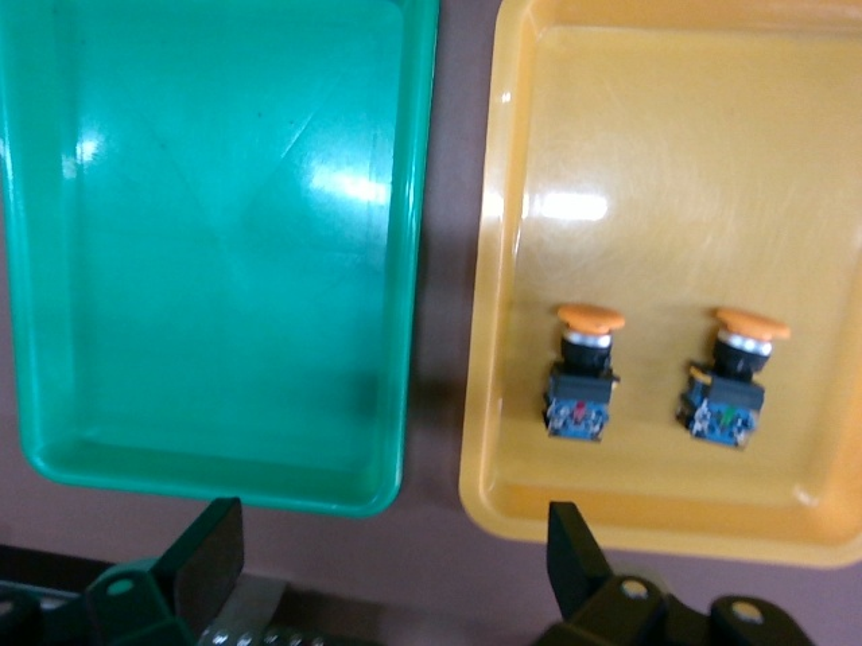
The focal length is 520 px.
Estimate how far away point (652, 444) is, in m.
0.34
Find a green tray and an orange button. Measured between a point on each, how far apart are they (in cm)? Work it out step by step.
Green tray: pixel (213, 160), depth ≈ 32.0 cm
Orange button: pixel (587, 319), depth ≈ 30.2 cm
Gap across the image ≈ 24.6 cm
Depth gap = 32.0 - 30.2 = 1.8 cm
Total distance = sqrt(gap across the image^2 + depth gap^2) = sqrt(24.6^2 + 1.8^2) = 24.7 cm
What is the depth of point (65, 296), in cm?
34.0
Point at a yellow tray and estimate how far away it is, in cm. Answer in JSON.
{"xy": [675, 178], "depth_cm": 30.7}
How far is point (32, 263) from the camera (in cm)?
32.3
